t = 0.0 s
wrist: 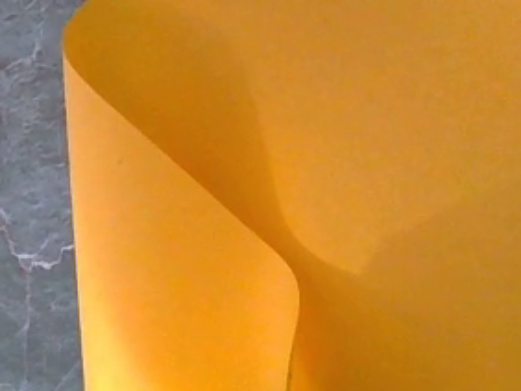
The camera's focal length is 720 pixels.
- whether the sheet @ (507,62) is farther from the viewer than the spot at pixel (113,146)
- Nope.
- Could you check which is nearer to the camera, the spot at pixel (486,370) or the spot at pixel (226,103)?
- The spot at pixel (486,370).
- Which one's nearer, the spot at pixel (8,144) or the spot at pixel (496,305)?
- The spot at pixel (496,305).
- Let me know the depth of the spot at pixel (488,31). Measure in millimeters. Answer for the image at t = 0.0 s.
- 87 millimeters.
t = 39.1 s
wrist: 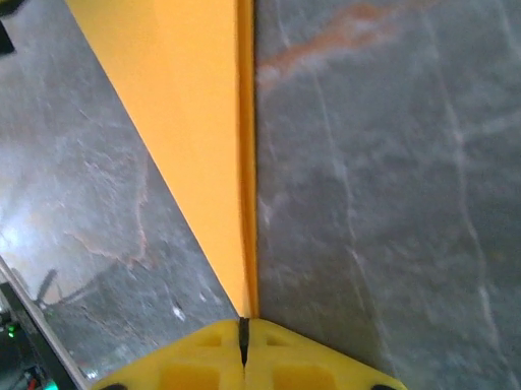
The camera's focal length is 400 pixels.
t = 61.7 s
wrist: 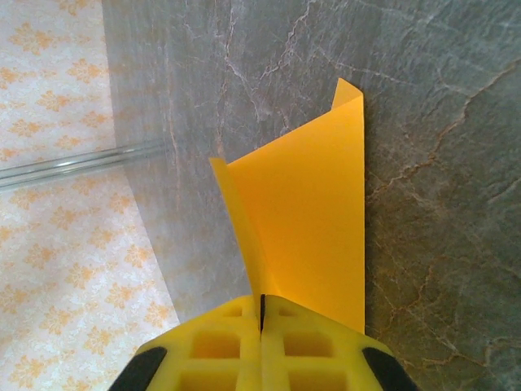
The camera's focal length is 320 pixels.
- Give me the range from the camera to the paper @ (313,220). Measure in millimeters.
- 130 millimeters.
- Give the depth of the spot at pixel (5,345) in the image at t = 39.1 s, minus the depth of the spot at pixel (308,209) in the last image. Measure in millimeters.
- 199 millimeters.
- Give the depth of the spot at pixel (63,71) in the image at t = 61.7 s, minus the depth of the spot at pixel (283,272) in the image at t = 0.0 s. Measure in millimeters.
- 433 millimeters.
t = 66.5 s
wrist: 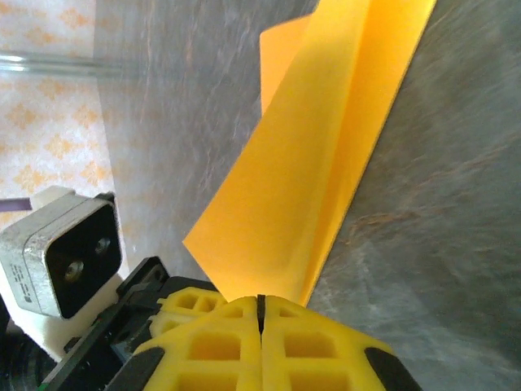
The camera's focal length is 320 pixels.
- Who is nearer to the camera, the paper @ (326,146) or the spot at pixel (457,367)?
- The spot at pixel (457,367).
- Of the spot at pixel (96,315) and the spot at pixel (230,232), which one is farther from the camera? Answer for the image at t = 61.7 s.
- The spot at pixel (96,315).
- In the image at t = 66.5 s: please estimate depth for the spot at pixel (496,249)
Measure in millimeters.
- 75 millimeters.
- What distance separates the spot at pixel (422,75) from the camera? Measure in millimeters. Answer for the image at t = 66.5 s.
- 84 millimeters.
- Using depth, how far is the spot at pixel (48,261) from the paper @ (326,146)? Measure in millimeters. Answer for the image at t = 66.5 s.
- 111 millimeters.
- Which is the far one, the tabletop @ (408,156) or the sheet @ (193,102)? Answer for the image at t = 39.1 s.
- The sheet.
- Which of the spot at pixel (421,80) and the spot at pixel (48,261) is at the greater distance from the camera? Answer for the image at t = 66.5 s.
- The spot at pixel (48,261).
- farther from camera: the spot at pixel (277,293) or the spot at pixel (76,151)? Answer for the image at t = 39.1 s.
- The spot at pixel (76,151).
